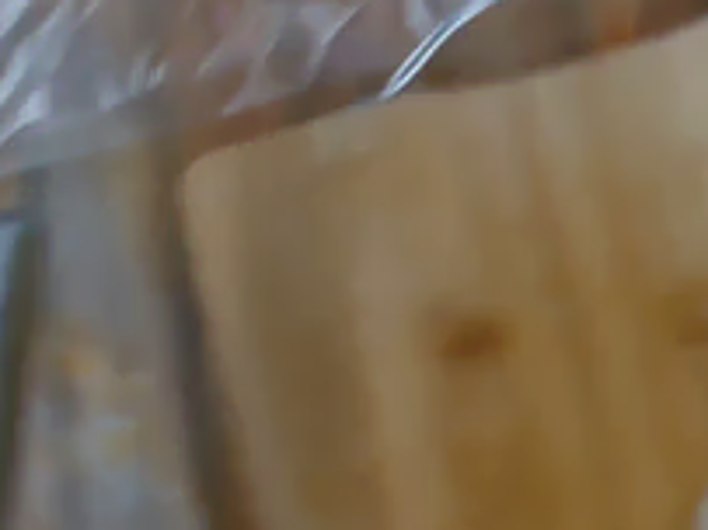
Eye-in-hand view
1. Compute the depth of the surface at x=608, y=367 in camera coordinates. (Unit: m)
Roughly 0.427 m.
2. Compute the norm of the vector from the surface at x=608, y=367 to the surface at x=200, y=256. (Unit: m)
About 0.117 m, straight-line.
3. What's the distance to the surface at x=200, y=256 from the camera position, in m?
About 0.442 m.
4. What is the distance between the camera and the surface at x=347, y=22, in m?
Estimated at 0.454 m.
5. Kindly provide the distance between the surface at x=217, y=88 and the surface at x=510, y=343. (Unit: m)
~0.109 m
6. Looking at this photo, is the surface at x=507, y=423 or the surface at x=22, y=350 farther from where the picture was taken?
The surface at x=507, y=423 sits farther back.
7. How far would I have to move to get from the surface at x=22, y=350 to the surface at x=347, y=22 in a straight line, in m?
Looks like 0.144 m.
8. What's the z-distance of the surface at x=217, y=88 from the camera, in m?
Its depth is about 0.450 m.
